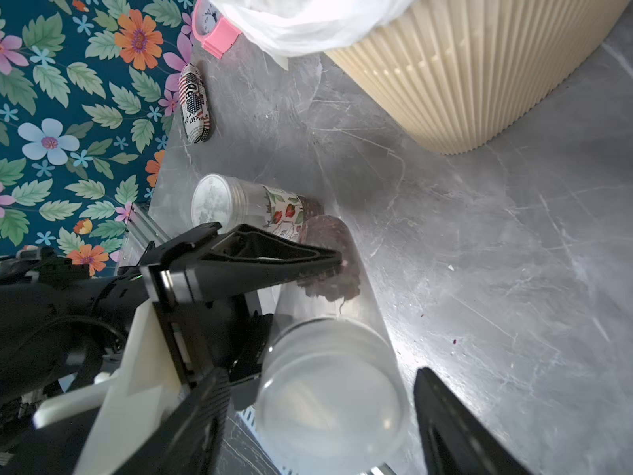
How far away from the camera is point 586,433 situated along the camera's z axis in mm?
235

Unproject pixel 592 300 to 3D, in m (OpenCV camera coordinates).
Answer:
(0.240, 0.052, 0.235)

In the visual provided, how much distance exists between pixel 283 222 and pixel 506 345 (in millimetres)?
257

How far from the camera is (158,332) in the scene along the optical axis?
0.485 ft

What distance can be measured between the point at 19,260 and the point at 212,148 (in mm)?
391

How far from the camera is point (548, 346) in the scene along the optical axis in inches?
9.84

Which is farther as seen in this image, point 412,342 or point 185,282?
point 412,342

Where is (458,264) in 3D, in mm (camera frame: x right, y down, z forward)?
(154, 27, 292)

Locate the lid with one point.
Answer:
(331, 394)

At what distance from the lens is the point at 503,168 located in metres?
0.273

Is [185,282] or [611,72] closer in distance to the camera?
[185,282]

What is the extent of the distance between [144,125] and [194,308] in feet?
2.228

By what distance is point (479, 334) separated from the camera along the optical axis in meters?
0.279

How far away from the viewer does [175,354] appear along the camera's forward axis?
0.502ft

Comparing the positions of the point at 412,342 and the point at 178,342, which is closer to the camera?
the point at 178,342

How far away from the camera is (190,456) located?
0.074 metres

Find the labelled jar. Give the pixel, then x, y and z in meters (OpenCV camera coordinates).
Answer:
(270, 206), at (-0.050, -0.032, 0.289)

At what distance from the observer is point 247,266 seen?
0.152 metres
